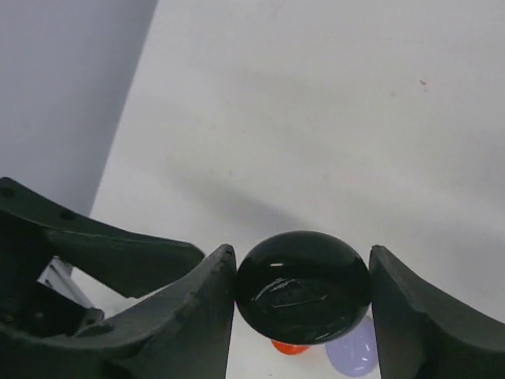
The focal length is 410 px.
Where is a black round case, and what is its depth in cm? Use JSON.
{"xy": [302, 287], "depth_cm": 13.8}
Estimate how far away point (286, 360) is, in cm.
38.5
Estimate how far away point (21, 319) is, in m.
0.22
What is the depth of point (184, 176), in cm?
52.1
